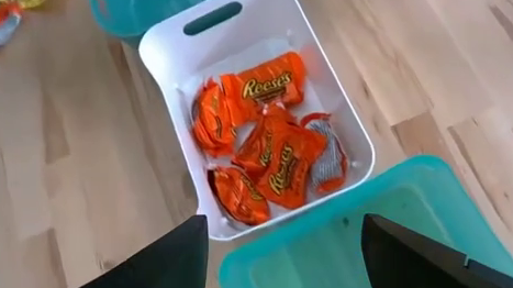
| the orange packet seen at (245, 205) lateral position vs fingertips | Left by 2.1 cm |
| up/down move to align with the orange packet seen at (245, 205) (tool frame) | Down by 8.7 cm |
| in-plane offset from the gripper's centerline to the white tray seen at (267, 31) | Left by 0.1 cm, up by 5.9 cm |
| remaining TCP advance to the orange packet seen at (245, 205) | 19.1 cm |
